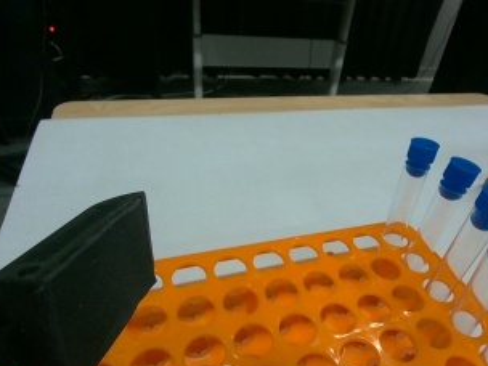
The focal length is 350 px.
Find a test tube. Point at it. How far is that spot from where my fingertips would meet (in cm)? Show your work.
Where the fingertips would meet: pixel (318, 216), depth ≈ 11.4 cm
Test tube: pixel (422, 150), depth ≈ 19.7 cm
Forward = object depth − fingertip depth = 19.7 − 11.4 = 8.3 cm
Right of the fingertips ≈ 6.6 cm
Down from the fingertips ≈ -3.2 cm
Distance = √(forward² + right² + down²) = √(8.3² + 6.6² + (-3.2)²) = 11.1 cm
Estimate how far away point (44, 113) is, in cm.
127.3
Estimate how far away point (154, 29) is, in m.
1.492
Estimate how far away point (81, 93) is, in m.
1.789
